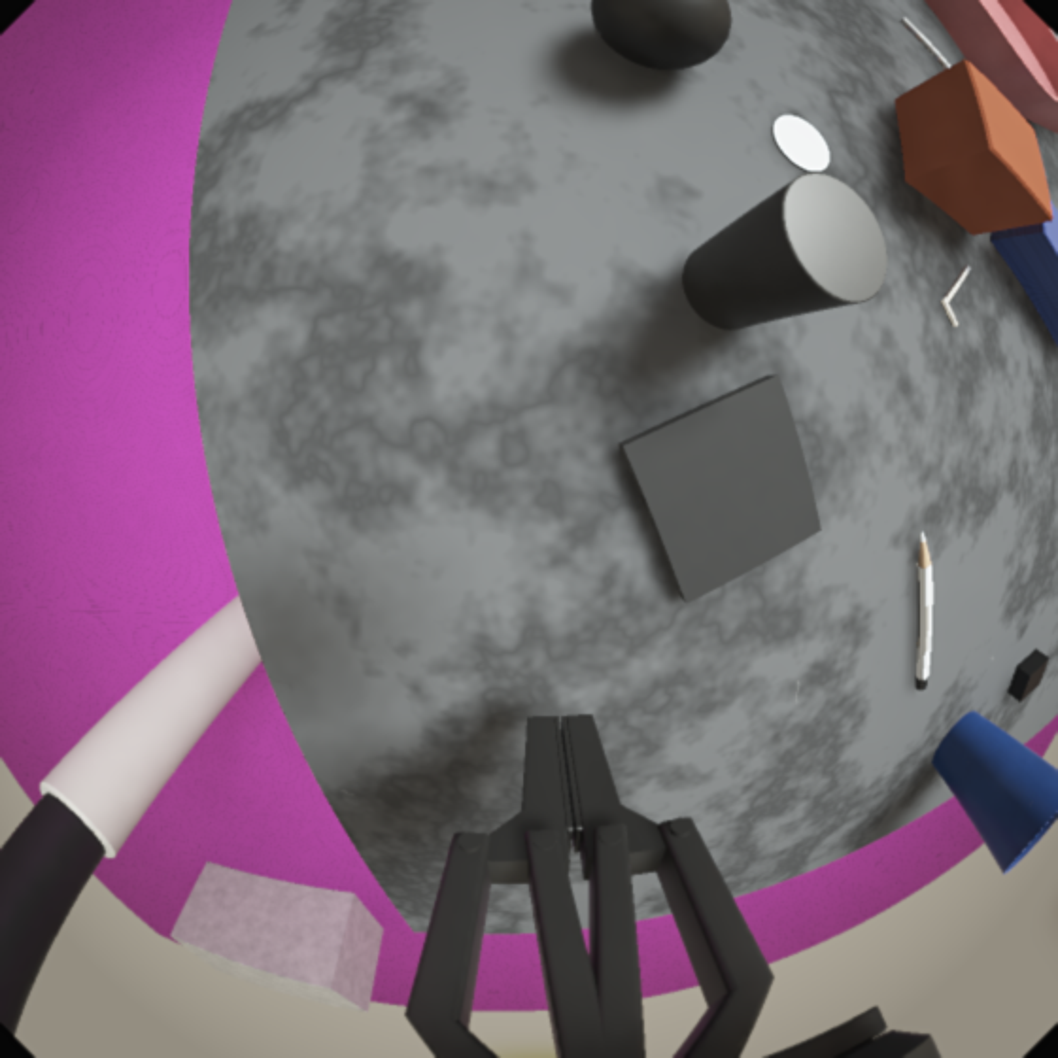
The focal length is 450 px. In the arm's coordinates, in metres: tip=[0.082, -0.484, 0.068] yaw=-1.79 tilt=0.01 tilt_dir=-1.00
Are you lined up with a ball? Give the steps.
Ball: at (656, 44)
Spot straight below the gripper: (552, 670)
Offset right in the image: about 0.030 m
Offset up in the image: about 0.197 m
Image right, in the arm's axes = (cos(yaw), sin(yaw)) = (cos(-1.79), sin(-1.79)) = (-0.217, -0.976)
Image up, in the arm's axes = (-sin(yaw), cos(yaw)) = (0.976, -0.217)
Move = offset right * image right + offset up * image up = 0.030 * (-0.217, -0.976) + 0.197 * (0.976, -0.217) = (0.186, -0.072) m
Goal = tip + move = (0.082, -0.484) + (0.186, -0.072) = (0.268, -0.556) m
Length of the move = sqrt(0.186^2 + (-0.072)^2) = 0.199 m
Lined up (within 0.02 m)? 0.199 >= 0.02, so no
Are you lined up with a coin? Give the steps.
Coin: at (800, 144)
Spot straight below the gripper: (552, 670)
Offset right in the image: about 0.088 m
Offset up in the image: about 0.188 m
Image right, in the arm's axes = (cos(yaw), sin(yaw)) = (cos(-1.79), sin(-1.79)) = (-0.217, -0.976)
Image up, in the arm's axes = (-sin(yaw), cos(yaw)) = (0.976, -0.217)
Move = offset right * image right + offset up * image up = 0.088 * (-0.217, -0.976) + 0.188 * (0.976, -0.217) = (0.164, -0.127) m
Goal = tip + move = (0.082, -0.484) + (0.164, -0.127) = (0.246, -0.611) m
Length of the move = sqrt(0.164^2 + (-0.127)^2) = 0.207 m
Lined up (within 0.02 m)? 0.207 >= 0.02, so no
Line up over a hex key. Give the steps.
Hex key: at (949, 295)
Spot straight below the gripper: (552, 670)
Offset right in the image: about 0.164 m
Offset up in the image: about 0.146 m
Image right, in the arm's axes = (cos(yaw), sin(yaw)) = (cos(-1.79), sin(-1.79)) = (-0.217, -0.976)
Image up, in the arm's axes = (-sin(yaw), cos(yaw)) = (0.976, -0.217)
Move = offset right * image right + offset up * image up = 0.164 * (-0.217, -0.976) + 0.146 * (0.976, -0.217) = (0.107, -0.192) m
Goal = tip + move = (0.082, -0.484) + (0.107, -0.192) = (0.189, -0.676) m
Length of the move = sqrt(0.107^2 + (-0.192)^2) = 0.220 m
Lined up before moving (within 0.02 m)? 0.220 >= 0.02, so no
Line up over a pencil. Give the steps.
Pencil: at (924, 616)
Spot straight below the gripper: (552, 670)
Offset right in the image: about 0.170 m
Offset up in the image: about 0.006 m
Image right, in the arm's axes = (cos(yaw), sin(yaw)) = (cos(-1.79), sin(-1.79)) = (-0.217, -0.976)
Image up, in the arm's axes = (-sin(yaw), cos(yaw)) = (0.976, -0.217)
Move = offset right * image right + offset up * image up = 0.170 * (-0.217, -0.976) + 0.006 * (0.976, -0.217) = (-0.031, -0.167) m
Goal = tip + move = (0.082, -0.484) + (-0.031, -0.167) = (0.051, -0.651) m
Length of the move = sqrt((-0.031)^2 + (-0.167)^2) = 0.170 m
Lined up before moving (within 0.02 m)? 0.170 >= 0.02, so no
